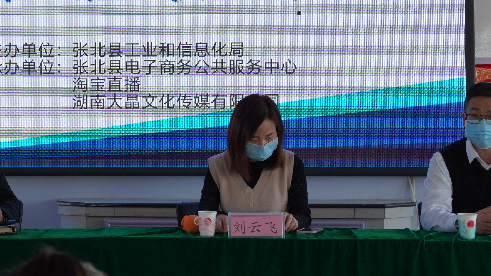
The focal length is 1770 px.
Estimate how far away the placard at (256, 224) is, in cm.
637.5
